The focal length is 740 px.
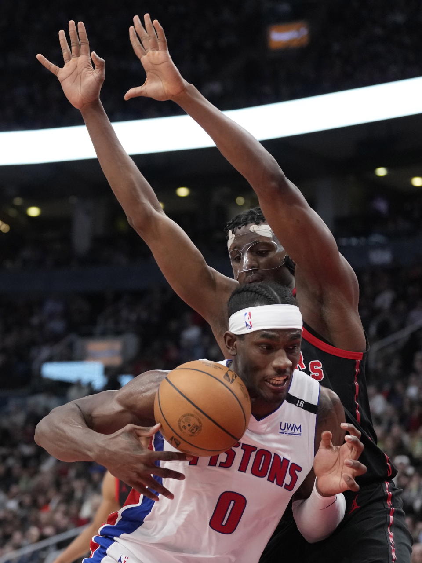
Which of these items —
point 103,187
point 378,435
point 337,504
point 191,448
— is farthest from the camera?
point 103,187

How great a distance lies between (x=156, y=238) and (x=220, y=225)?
53.6ft

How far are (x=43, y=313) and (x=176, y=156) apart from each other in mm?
6555

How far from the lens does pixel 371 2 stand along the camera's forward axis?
18438mm

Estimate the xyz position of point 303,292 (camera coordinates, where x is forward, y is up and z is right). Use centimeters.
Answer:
(347, -5, 43)

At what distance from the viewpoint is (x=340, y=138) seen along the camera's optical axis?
1652 centimetres

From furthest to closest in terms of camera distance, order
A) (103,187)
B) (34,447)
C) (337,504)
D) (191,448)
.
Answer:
1. (103,187)
2. (34,447)
3. (337,504)
4. (191,448)

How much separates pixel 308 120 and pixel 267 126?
943 millimetres

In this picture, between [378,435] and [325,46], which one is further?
[325,46]

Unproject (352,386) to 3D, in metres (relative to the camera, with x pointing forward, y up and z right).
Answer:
(3.42, -0.49, 0.66)

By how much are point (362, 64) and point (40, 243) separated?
10900mm

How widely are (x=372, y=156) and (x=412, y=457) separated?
28.6 feet

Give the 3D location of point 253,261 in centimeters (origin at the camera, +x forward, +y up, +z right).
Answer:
(357, 10, 21)

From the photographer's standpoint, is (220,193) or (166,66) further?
(220,193)

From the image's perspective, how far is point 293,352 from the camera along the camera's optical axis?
2.83 metres

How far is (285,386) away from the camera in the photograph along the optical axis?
281cm

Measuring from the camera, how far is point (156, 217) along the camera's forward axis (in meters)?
3.82

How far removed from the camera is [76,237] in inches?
851

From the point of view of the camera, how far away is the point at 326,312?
341 centimetres

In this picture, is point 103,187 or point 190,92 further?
point 103,187

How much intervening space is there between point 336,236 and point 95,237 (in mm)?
7592

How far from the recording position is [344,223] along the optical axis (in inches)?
706

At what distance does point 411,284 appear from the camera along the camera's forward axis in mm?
16453
